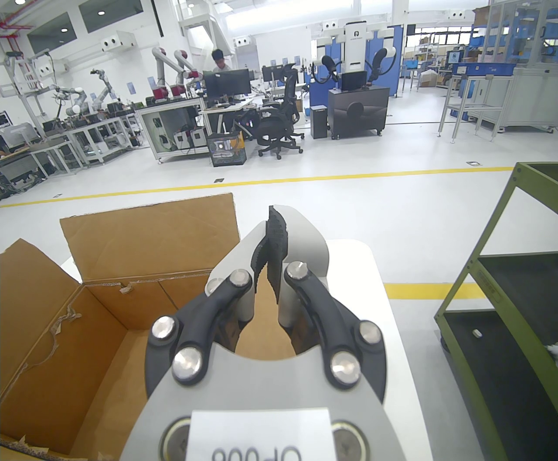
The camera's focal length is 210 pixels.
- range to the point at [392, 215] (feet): 5.2
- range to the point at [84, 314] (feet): 1.2
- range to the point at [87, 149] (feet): 13.8
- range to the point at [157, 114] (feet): 10.8
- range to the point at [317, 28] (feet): 15.7
